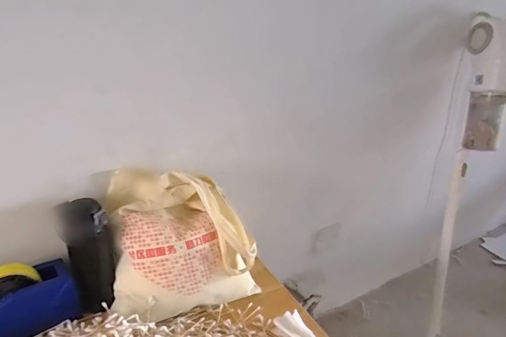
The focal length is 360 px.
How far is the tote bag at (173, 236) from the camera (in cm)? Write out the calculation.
Edges: (118, 245), (256, 245)
True span ~ 25.2 cm
Apparent span = 256 - 118 = 138 px
Distance = focal length * true span / apparent span = 360 * 25.2 / 138 = 65.7 cm
